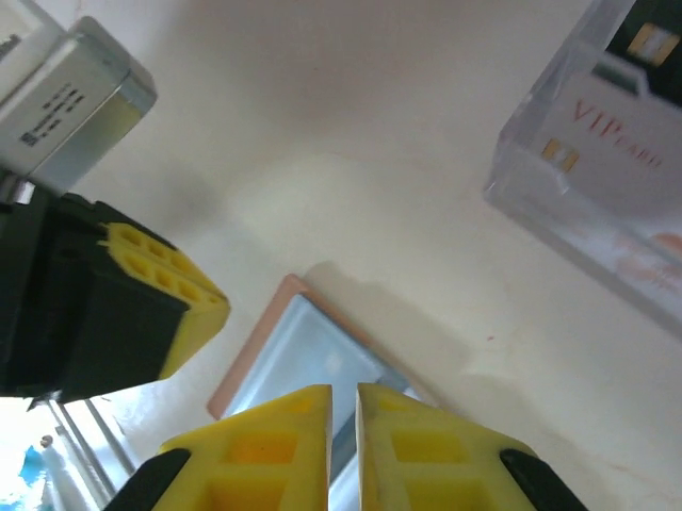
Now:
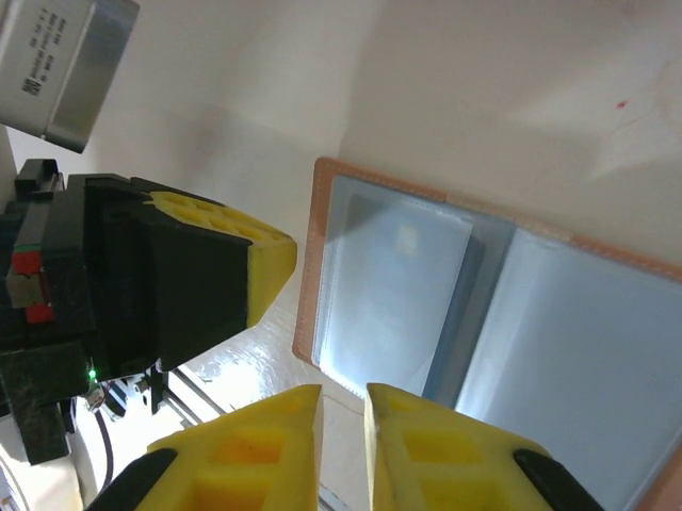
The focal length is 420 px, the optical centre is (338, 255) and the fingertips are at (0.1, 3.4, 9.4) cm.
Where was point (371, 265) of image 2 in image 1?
[301, 367]
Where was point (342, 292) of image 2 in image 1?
[271, 378]
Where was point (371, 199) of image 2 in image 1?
[318, 324]
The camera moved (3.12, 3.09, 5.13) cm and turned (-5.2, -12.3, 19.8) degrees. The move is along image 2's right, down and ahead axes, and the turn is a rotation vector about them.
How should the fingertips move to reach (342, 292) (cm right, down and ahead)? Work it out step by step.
Match in image 1: (271, 378)
Lens distortion: small
Without the rotation = (271, 378) rotated by (5.2, 12.3, -19.8) degrees = (399, 338)
Disparity in x = 399 − 342 = 57 px
Pixels from centre = 399 − 338 = 61 px
Depth = (focal length × move right − pixels from centre × move ahead) / disparity = (420 × 3.12 − 61 × 5.13) / 57 = (1310.4 − 312.93) / 57 = 997.47 / 57 = 17.5 cm
Right of the camera = (x − centre x) × depth / focal length = (342 − 338) × 17.5 / 420 = 0.2 cm
Down from the camera = (y − centre y) × depth / focal length = (292 − 255) × 17.5 / 420 = 1.5 cm
From the fingertips = (right, down, depth) − fingertips = (0.2, 1.5, 17.5) − (0.1, 3.4, 9.4) = (0.1, -1.9, 8.1) cm
Between the fingers? no
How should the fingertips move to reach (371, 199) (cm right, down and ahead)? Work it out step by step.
Match in image 1: (318, 324)
Lens distortion: small
Without the rotation = (318, 324) rotated by (5.2, 12.3, -19.8) degrees = (425, 274)
Disparity in y = 274 − 199 = 75 px
Pixels from centre = 274 − 255 = 19 px
Depth = (focal length × move down − pixels from centre × move ahead) / disparity = (420 × 3.09 − 19 × 5.13) / 75 = (1297.8 − 97.47) / 75 = 1200.33 / 75 = 16.0 cm
Right of the camera = (x − centre x) × depth / focal length = (371 − 338) × 16.0 / 420 = 1.3 cm
Down from the camera = (y − centre y) × depth / focal length = (199 − 255) × 16.0 / 420 = -2.1 cm
From the fingertips = (right, down, depth) − fingertips = (1.3, -2.1, 16.0) − (0.1, 3.4, 9.4) = (1.2, -5.5, 6.6) cm
Between the fingers? no
